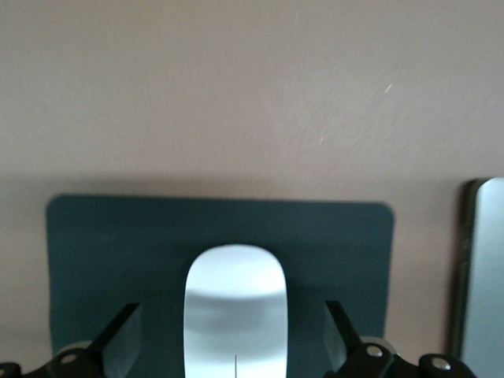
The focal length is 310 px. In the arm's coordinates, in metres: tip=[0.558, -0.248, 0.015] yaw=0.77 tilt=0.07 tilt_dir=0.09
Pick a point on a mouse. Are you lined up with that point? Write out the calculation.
Mouse: pixel (235, 319)
Spot straight below the gripper: (235, 299)
Offset right in the image ≈ -0.001 m
Offset up in the image ≈ -0.012 m
Image right, in the arm's axes = (cos(yaw), sin(yaw)) = (cos(0.77), sin(0.77)) = (0.718, 0.696)
Image up, in the arm's axes = (-sin(yaw), cos(yaw)) = (-0.696, 0.718)
Move = offset right × image right + offset up × image up = -0.001 × (0.718, 0.696) + (-0.012) × (-0.696, 0.718) = (0.008, -0.009) m
New position = tip + move = (0.558, -0.248) + (0.008, -0.009) = (0.566, -0.257) m
Length of the move = √(0.008² + (-0.009)²) = 0.012 m
Lined up (within 0.02 m)? 0.012 < 0.02, so yes
